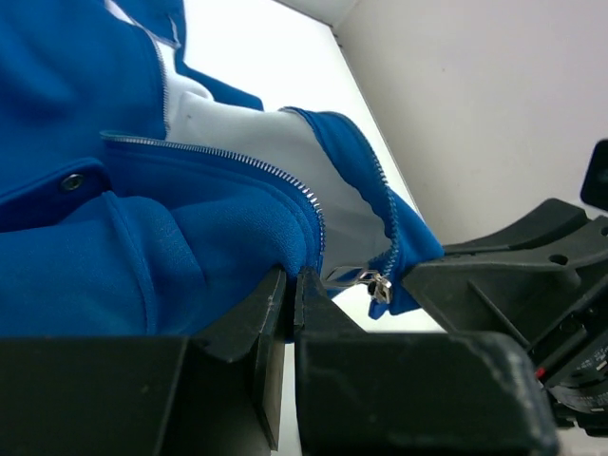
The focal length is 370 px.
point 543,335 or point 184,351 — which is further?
point 543,335

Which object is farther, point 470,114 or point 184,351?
point 470,114

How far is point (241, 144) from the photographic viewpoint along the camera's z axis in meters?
0.18

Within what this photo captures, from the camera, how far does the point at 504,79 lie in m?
0.74

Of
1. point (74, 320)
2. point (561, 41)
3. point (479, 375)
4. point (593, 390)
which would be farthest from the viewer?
point (561, 41)

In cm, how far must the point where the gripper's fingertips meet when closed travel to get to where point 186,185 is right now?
6.1

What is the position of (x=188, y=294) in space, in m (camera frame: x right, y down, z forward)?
(-0.046, 0.025, 0.146)

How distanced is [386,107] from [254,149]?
0.83m

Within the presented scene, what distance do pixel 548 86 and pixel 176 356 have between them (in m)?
0.85

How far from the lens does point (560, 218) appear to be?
20.0cm

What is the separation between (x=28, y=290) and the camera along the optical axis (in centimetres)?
14.0

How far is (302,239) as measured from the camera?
0.464 ft

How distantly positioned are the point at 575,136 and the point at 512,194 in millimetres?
146

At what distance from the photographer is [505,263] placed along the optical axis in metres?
0.17

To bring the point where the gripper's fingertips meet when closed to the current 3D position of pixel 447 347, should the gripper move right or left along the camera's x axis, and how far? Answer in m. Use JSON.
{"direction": "right", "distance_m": 0.019}

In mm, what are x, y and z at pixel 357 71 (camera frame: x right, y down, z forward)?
(136, -418, 974)

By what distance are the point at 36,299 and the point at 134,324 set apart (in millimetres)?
39

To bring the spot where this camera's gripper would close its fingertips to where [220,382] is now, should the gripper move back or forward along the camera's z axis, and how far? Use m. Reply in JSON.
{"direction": "back", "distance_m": 0.099}

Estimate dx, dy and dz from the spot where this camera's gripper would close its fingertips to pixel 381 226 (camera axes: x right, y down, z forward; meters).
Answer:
(0.039, -0.018, 0.013)

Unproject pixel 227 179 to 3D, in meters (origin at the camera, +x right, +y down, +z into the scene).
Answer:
(-0.033, -0.022, 0.158)

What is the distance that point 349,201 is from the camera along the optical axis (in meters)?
0.17

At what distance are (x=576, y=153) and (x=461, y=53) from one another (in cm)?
31.3

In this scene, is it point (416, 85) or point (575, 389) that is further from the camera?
point (416, 85)

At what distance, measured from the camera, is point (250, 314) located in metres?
0.09

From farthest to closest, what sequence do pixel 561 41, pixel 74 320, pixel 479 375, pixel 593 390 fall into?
pixel 561 41, pixel 593 390, pixel 74 320, pixel 479 375

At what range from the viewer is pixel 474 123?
2.587 ft

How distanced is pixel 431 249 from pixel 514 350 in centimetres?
14.7
